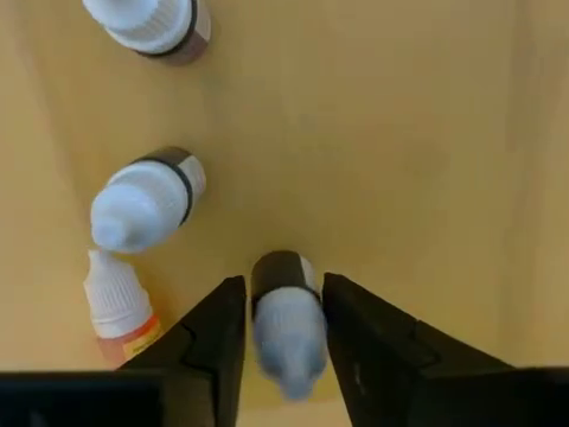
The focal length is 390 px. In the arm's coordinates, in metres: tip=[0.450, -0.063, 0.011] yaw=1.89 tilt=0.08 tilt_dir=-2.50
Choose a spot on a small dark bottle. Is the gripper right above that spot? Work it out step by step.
Small dark bottle: at (285, 319)
Where the gripper would land: (280, 284)
Offset right in the picture ≈ -0.001 m
Offset up in the picture ≈ 0.001 m
Picture right, in the arm's axes = (cos(yaw), sin(yaw)) = (cos(1.89), sin(1.89)) = (-0.314, 0.949)
Picture up, in the arm's axes = (-sin(yaw), cos(yaw)) = (-0.949, -0.314)
Move = offset right × picture right + offset up × picture up = -0.001 × (-0.314, 0.949) + 0.001 × (-0.949, -0.314) = (-0.001, -0.001) m
Goal = tip + move = (0.450, -0.063) + (-0.001, -0.001) = (0.449, -0.064) m
Distance to move = √((-0.001)² + (-0.001)²) = 0.001 m
Lined up (within 0.02 m)? 0.001 < 0.02, so yes
